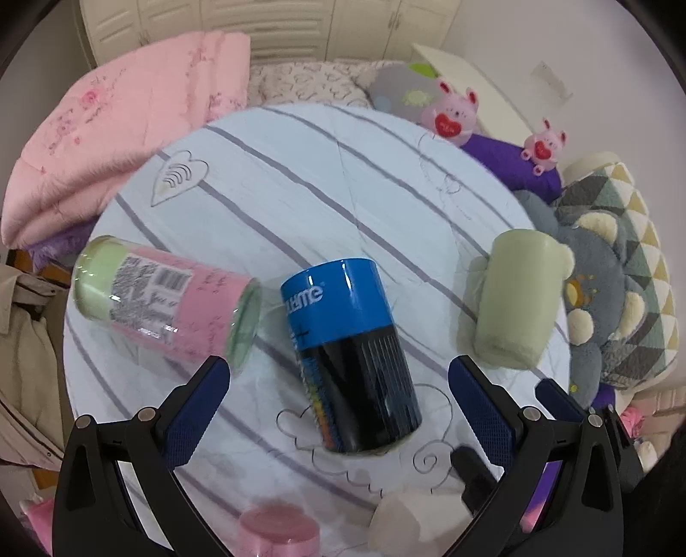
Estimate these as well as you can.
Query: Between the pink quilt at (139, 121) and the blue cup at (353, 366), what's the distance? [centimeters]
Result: 76.6 cm
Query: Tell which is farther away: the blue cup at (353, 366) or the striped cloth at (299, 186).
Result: the striped cloth
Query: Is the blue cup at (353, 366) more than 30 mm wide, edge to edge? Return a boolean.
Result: true
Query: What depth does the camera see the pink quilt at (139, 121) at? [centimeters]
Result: 44.5 cm
